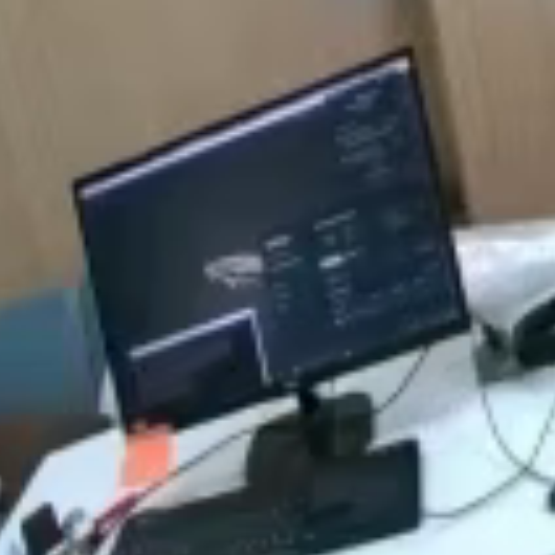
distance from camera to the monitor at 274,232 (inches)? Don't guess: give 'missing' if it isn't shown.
42.2 inches.
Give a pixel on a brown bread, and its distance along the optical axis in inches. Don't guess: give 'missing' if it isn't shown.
missing
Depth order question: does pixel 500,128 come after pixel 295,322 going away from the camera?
Yes.
